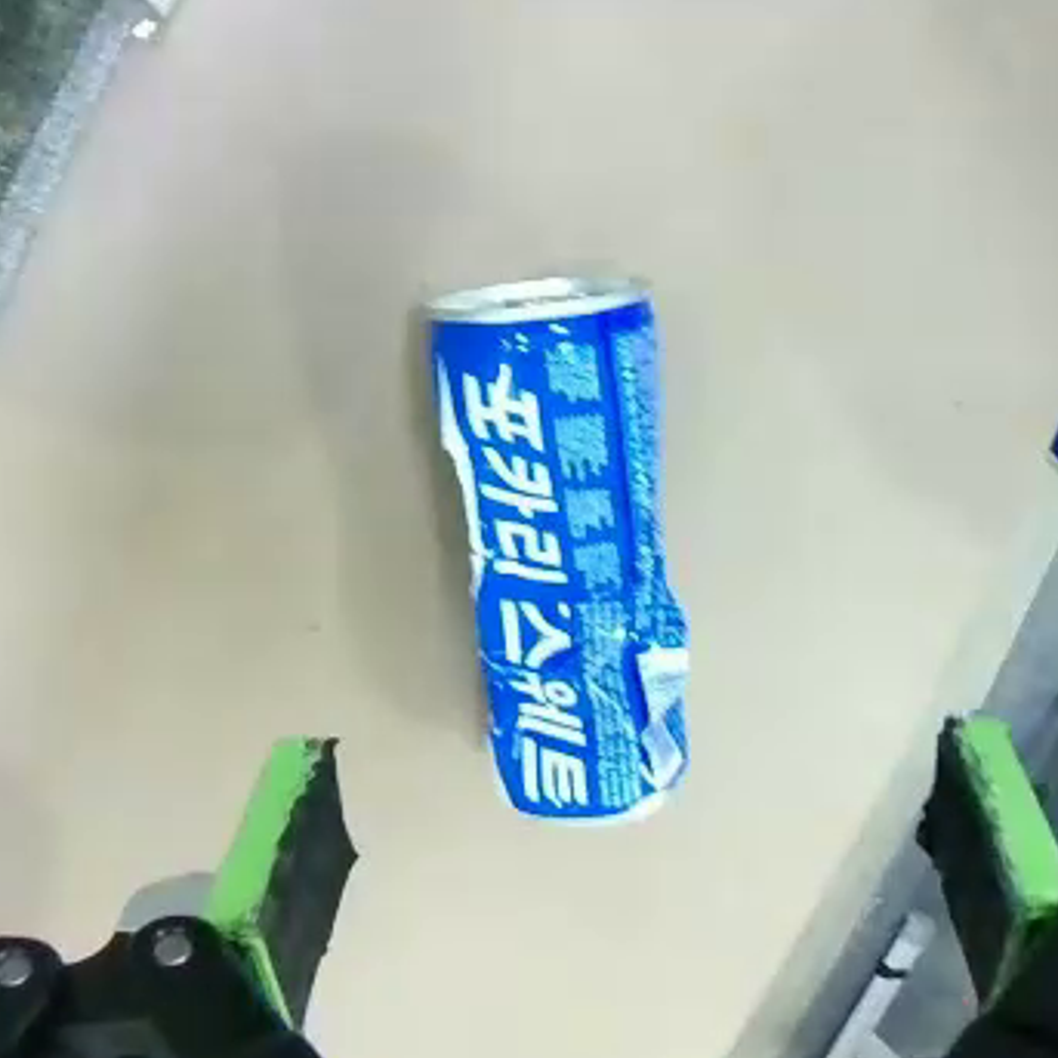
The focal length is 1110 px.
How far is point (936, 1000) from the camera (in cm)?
177.5
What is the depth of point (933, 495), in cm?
34.2
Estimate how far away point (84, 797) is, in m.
0.253
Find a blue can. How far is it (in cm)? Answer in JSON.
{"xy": [544, 359], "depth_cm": 22.5}
